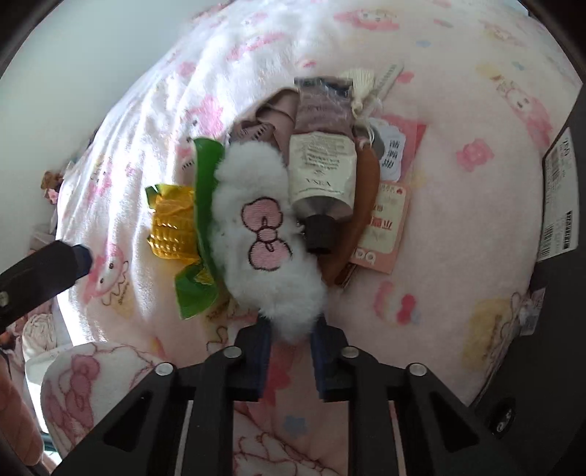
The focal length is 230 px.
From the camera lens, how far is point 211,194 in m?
0.12

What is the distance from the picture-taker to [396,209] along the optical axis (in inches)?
4.58

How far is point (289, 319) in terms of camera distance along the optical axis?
99mm

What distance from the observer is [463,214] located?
0.10m

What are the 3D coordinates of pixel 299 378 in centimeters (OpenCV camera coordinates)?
(0.5, 7.3, 11.4)

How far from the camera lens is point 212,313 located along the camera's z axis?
143 millimetres

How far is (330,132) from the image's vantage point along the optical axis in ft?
0.38

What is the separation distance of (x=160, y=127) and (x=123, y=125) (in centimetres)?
14.6

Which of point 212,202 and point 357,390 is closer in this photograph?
point 357,390

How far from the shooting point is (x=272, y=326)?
9.9 centimetres

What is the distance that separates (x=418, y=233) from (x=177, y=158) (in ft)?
0.70

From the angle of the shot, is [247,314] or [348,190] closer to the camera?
[348,190]

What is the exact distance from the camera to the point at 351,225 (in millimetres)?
115

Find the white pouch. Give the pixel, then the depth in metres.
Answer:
[256, 227], 0.108 metres

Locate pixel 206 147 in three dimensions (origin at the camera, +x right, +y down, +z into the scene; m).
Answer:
(-0.049, -0.060, 0.115)

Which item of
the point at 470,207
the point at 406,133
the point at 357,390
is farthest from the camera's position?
the point at 406,133

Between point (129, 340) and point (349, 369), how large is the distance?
0.20 meters
